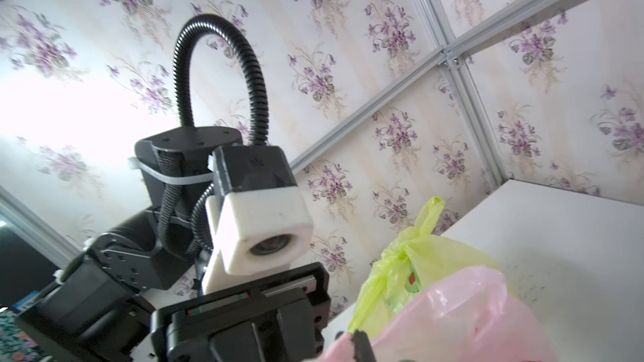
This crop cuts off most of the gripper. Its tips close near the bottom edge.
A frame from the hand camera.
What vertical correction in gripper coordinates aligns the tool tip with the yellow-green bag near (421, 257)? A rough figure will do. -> 6 inches down
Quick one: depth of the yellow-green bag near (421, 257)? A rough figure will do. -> about 15 inches
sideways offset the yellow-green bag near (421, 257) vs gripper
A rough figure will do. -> 4 inches right
